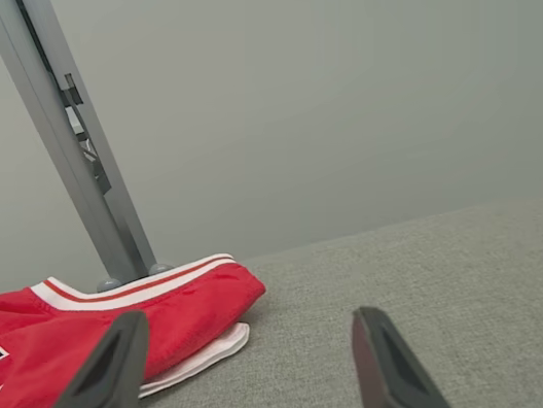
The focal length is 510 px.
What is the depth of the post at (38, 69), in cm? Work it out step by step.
Physical size ≈ 7.3 cm
Endpoints: (12, 81), (72, 56)
Size in pixels = √((72 − 12)² + (81 − 56)²) = 65 px
Distance from the camera = focal length × physical size ÷ size in pixels = 510 × 7.3 ÷ 65 = 57.3 cm
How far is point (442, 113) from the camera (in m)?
0.570
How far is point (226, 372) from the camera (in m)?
0.256
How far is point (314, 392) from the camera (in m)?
0.229
